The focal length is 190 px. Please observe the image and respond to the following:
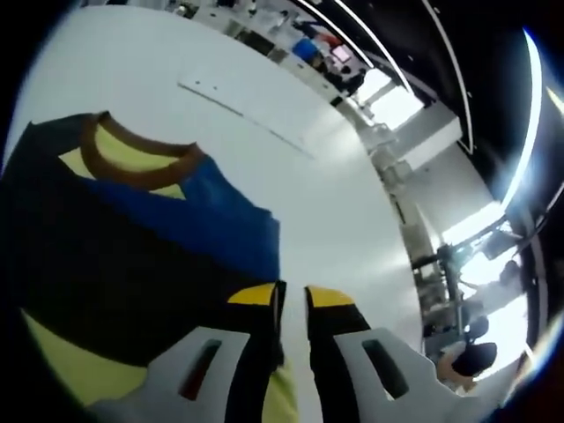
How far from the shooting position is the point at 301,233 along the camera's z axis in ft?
0.759

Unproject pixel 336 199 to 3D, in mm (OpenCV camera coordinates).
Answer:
(87, -13, 342)

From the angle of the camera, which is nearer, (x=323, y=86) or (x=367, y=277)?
(x=367, y=277)

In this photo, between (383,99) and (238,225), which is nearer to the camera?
(238,225)

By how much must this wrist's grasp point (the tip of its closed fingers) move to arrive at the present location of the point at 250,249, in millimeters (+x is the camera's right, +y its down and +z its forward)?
(-33, -11, 43)

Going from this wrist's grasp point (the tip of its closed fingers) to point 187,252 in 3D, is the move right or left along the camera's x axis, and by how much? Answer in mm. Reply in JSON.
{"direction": "left", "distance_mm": 76}

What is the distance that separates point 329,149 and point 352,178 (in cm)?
9.9

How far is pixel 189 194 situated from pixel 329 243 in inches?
7.63

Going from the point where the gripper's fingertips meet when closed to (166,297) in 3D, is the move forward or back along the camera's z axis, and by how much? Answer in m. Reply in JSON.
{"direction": "back", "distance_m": 0.027}

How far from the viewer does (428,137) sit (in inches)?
113.63

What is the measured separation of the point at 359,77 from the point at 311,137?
4.654 m

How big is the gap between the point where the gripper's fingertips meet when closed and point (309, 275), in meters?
0.090

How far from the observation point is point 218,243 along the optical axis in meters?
0.149

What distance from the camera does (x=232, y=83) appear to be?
1.009 feet

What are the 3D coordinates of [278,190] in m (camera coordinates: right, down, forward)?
(-0.015, -0.021, 0.242)

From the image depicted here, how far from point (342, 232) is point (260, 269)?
0.590ft

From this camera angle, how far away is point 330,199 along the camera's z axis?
1.068 feet

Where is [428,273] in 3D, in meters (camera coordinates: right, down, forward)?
(1.541, 0.740, 1.548)

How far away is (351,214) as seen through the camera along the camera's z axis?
356 mm

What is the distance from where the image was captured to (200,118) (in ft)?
0.678

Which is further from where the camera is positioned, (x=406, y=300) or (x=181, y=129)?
(x=406, y=300)

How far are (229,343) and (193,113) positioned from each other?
25.2 cm

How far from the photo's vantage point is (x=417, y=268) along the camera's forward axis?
660mm

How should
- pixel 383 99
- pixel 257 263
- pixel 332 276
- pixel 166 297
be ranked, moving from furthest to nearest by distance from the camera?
pixel 383 99
pixel 332 276
pixel 257 263
pixel 166 297

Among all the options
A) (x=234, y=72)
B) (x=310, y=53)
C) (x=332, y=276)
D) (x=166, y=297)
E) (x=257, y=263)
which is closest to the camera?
(x=166, y=297)

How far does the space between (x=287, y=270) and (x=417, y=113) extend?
6646mm

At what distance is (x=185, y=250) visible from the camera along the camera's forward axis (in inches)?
4.94
